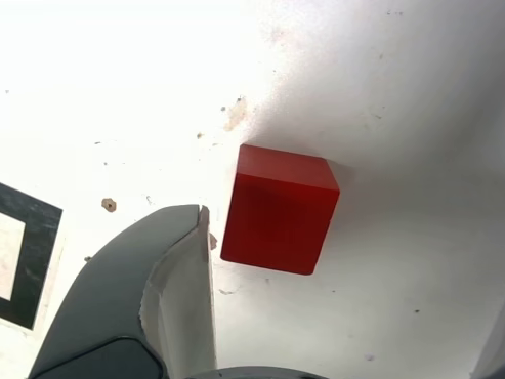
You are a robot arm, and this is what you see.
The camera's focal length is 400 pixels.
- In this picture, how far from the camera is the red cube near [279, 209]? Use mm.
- 156 millimetres.
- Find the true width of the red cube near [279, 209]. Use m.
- 0.040 metres.
